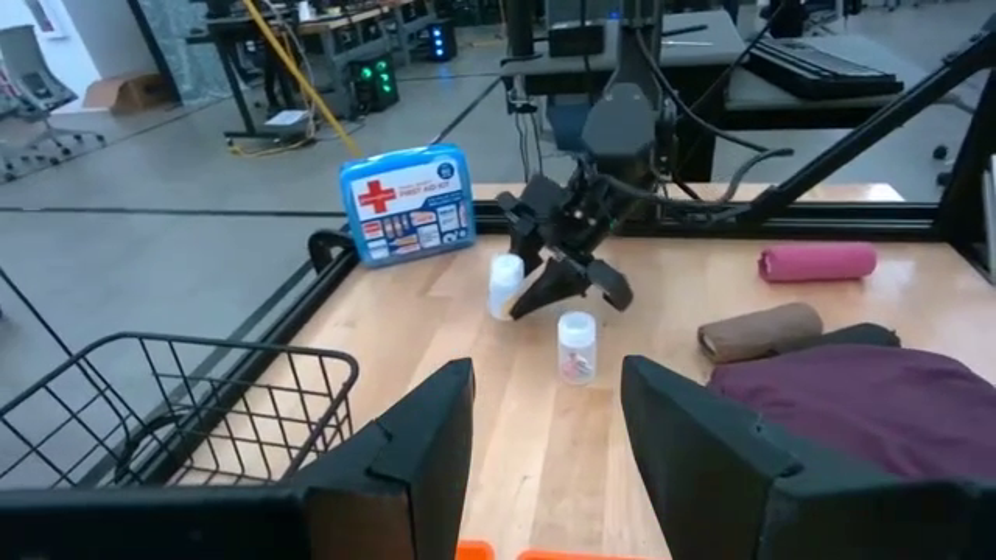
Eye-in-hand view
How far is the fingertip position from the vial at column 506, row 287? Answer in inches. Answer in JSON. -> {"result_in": 15.8}
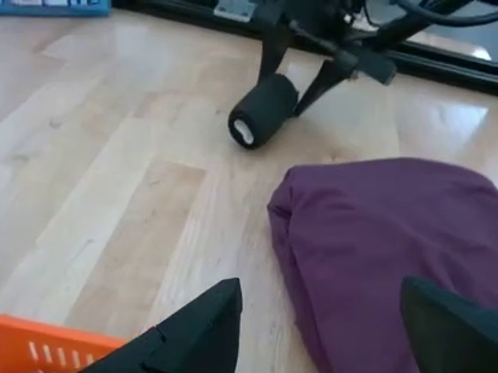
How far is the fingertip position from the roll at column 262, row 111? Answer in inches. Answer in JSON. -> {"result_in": 11.0}
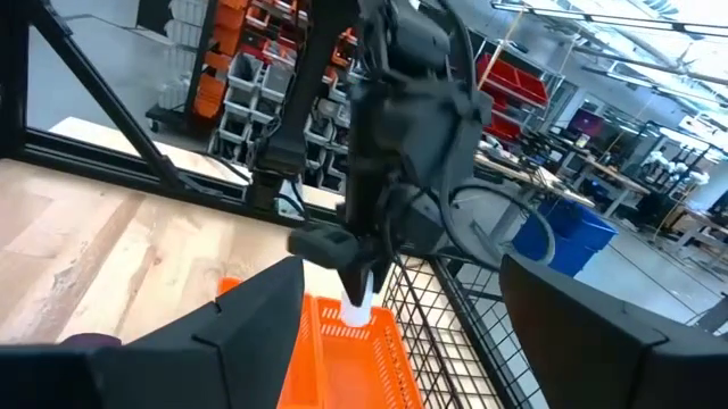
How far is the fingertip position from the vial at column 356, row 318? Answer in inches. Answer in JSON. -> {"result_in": 12.1}
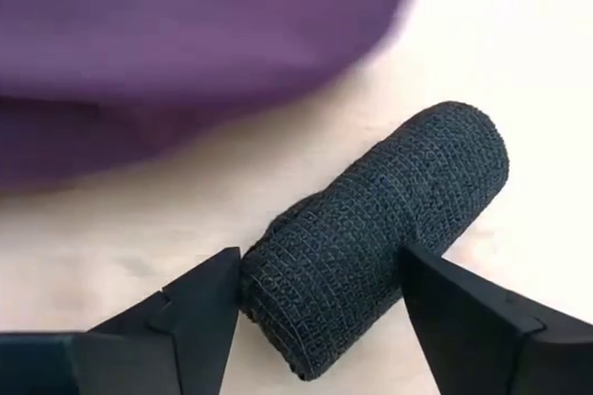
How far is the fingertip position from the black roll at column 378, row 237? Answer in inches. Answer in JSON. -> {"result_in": 0.8}
